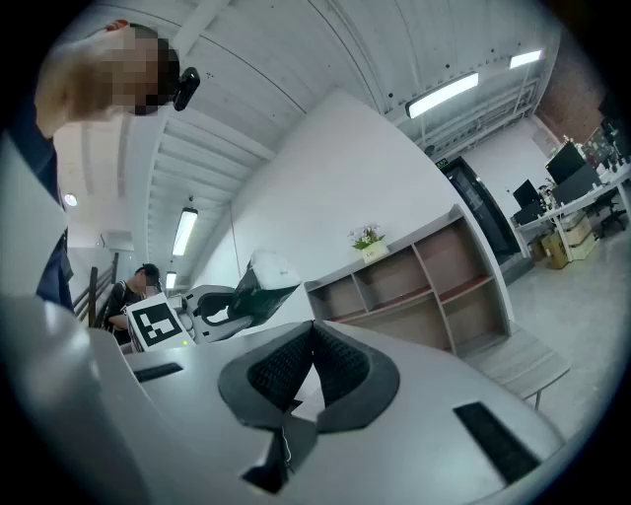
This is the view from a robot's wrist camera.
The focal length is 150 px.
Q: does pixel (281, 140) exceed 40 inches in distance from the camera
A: Yes.
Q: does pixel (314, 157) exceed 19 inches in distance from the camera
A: Yes.
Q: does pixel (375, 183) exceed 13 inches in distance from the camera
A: Yes.
